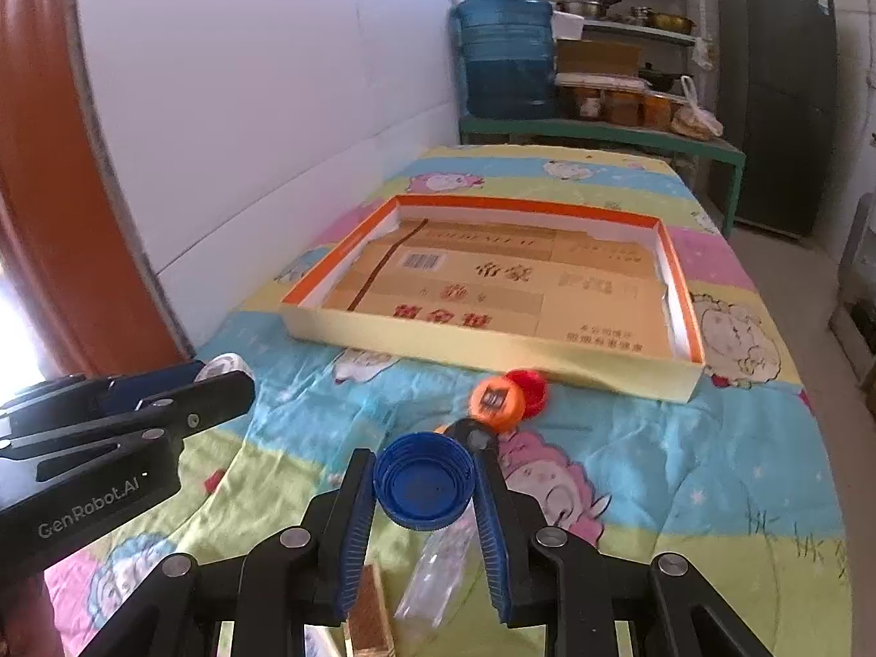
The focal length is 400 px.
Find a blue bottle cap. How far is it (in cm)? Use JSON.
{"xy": [425, 476], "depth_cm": 11.7}
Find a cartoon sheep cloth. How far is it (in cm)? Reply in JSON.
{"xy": [537, 470], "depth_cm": 20.1}
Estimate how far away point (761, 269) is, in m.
1.238
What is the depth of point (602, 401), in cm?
23.0
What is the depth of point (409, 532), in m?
0.184
